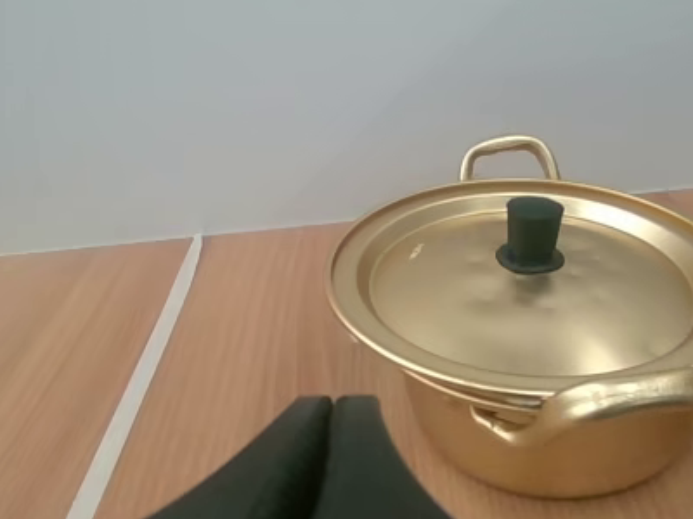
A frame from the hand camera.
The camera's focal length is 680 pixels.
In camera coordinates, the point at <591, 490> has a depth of 251 mm.
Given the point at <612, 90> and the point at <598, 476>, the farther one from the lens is the point at <612, 90>.
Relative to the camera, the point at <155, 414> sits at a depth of 346 mm.
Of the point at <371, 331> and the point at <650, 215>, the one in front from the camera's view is the point at <371, 331>.
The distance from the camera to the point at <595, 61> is 433 mm.
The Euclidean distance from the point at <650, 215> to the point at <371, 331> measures 156 mm.
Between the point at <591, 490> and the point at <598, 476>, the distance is 10 mm.
